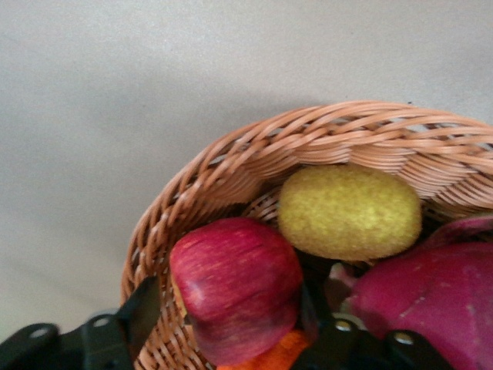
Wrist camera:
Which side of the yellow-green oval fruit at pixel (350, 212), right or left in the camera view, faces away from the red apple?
Right.
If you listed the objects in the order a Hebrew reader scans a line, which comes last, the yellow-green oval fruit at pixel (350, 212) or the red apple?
The red apple.
